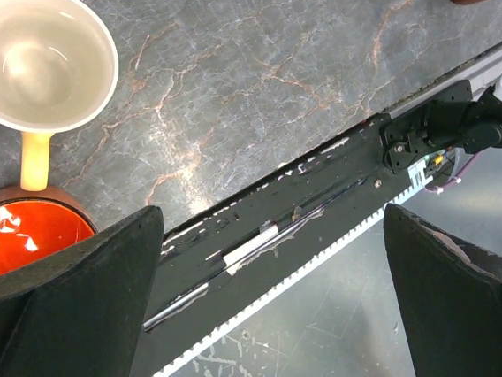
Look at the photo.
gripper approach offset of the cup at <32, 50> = 0.168 m
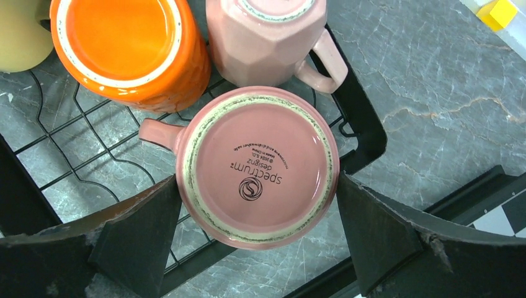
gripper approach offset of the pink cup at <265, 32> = 0.056 m
